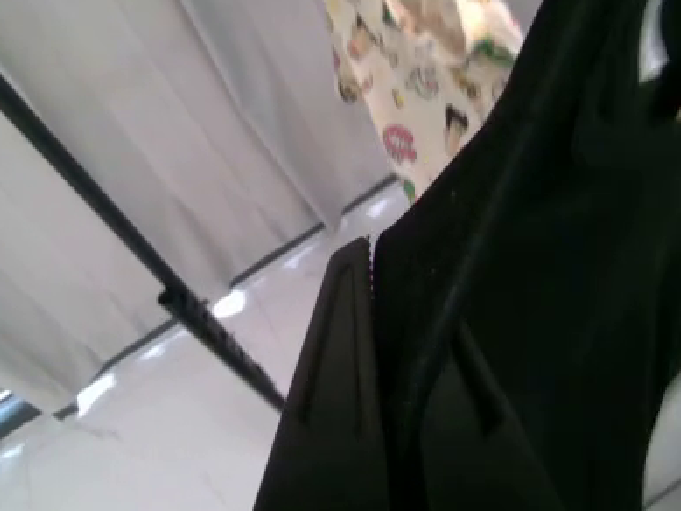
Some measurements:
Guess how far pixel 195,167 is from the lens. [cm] 149
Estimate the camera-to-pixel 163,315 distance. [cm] 167
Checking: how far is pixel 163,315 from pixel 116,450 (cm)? 40
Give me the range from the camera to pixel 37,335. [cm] 151
